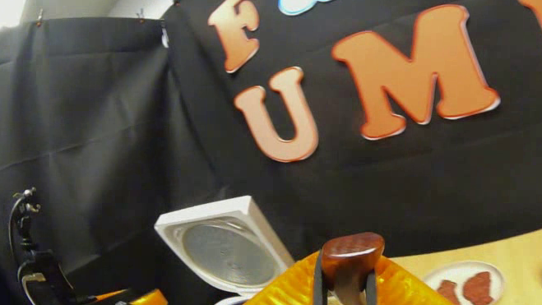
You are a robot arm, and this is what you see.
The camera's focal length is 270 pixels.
Give me the depth of the cooker lid at (x=228, y=250). 471 millimeters
The spot at pixel (x=232, y=254) vs the spot at pixel (x=416, y=129), which is nearer the lens? the spot at pixel (x=232, y=254)
What's the camera depth reading for the spot at pixel (x=198, y=64)? 1039 millimeters
Depth estimate for the spot at pixel (x=535, y=53), please. 322 millimeters
For this image, determine the depth of the spot at pixel (x=507, y=37). 357 millimeters
Which is farther from the spot the photo was taken from, the spot at pixel (x=488, y=218) or the spot at pixel (x=260, y=109)? the spot at pixel (x=260, y=109)
How much is the distance from the spot at pixel (x=416, y=129) to the cooker lid at (x=228, y=250)? 535 millimeters
